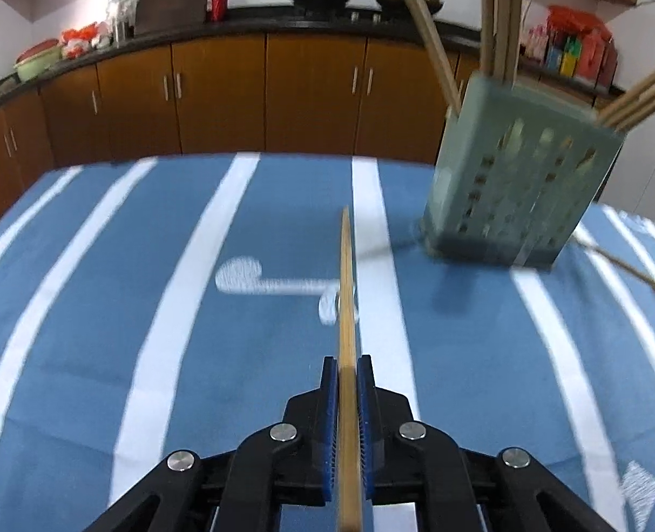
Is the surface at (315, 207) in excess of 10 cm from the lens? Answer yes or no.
yes
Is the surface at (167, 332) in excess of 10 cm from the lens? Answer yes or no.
yes
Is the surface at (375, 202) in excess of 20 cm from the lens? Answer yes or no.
yes
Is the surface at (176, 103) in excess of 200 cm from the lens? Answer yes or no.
no
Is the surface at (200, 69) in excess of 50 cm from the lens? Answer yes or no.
yes
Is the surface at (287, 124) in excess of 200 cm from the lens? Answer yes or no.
no
